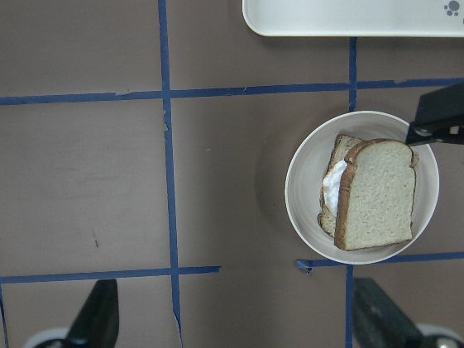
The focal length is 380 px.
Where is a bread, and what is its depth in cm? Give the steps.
Location: (378, 178)
Edges: (372, 247), (380, 139)
Apparent size = sqrt((380 - 372)^2 + (247 - 139)^2) = 108 px
Actual size ≈ 13.6 cm
Distance = focal length * actual size / apparent size = 380 * 13.6 / 108 = 47.9 cm
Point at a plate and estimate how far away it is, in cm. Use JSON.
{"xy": [367, 125], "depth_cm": 49.2}
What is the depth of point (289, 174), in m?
0.480
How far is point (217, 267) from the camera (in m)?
0.525
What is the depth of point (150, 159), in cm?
50.3
